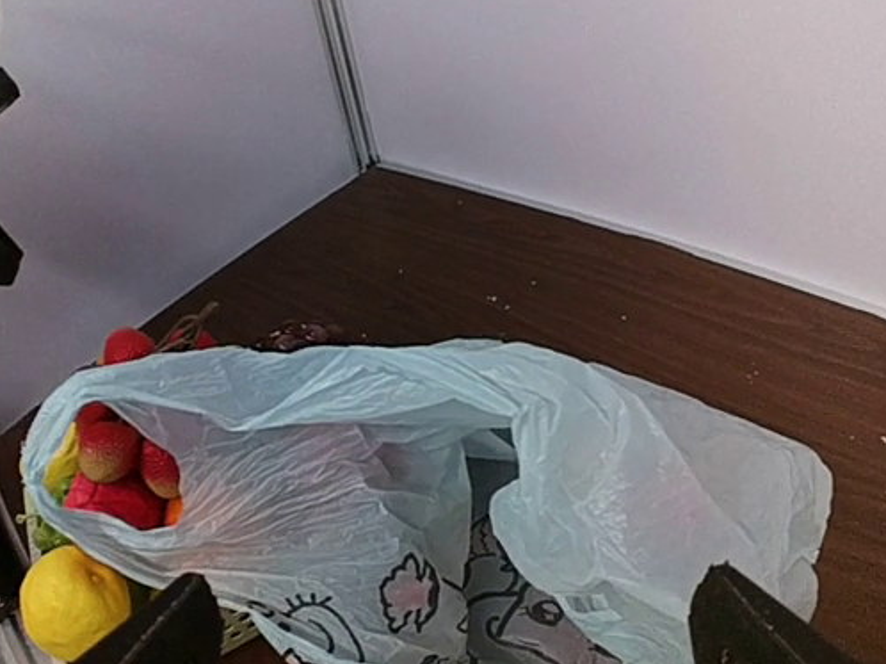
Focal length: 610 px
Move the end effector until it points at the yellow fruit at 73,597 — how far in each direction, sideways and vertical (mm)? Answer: Left: 227mm; down: 195mm
